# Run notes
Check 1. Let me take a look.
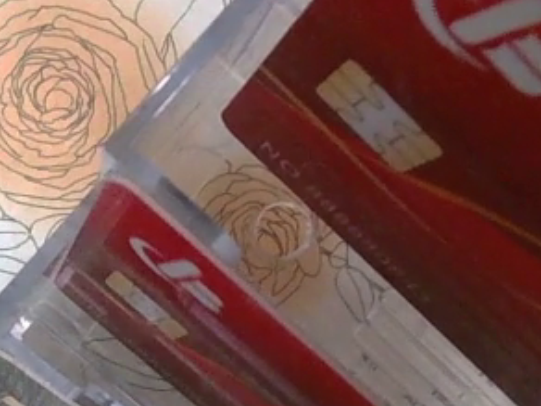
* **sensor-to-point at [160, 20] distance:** 0.131 m.
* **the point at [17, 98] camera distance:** 0.129 m.
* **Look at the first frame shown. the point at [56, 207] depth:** 0.130 m.
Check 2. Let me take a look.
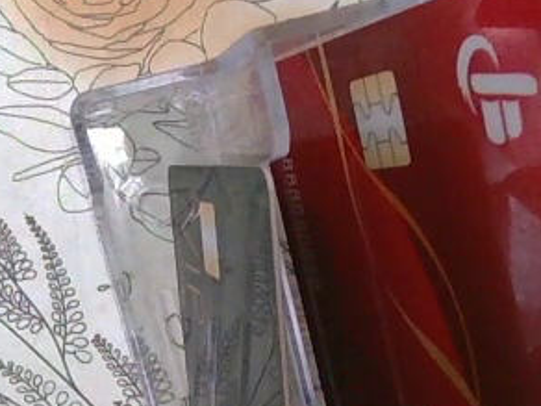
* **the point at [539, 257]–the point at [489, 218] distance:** 0.006 m.
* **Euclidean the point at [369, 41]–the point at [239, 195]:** 0.028 m.
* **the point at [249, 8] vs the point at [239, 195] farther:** The point at [249, 8].
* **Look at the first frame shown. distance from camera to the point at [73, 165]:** 0.130 m.
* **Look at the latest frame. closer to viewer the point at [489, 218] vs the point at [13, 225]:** The point at [489, 218].
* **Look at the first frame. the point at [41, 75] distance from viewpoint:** 0.129 m.
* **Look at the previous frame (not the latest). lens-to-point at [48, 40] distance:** 0.129 m.
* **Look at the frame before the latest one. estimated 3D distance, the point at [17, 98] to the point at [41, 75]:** 0.006 m.
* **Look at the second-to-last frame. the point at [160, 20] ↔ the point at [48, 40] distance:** 0.020 m.
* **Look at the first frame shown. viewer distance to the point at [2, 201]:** 0.129 m.
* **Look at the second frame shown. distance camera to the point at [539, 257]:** 0.063 m.
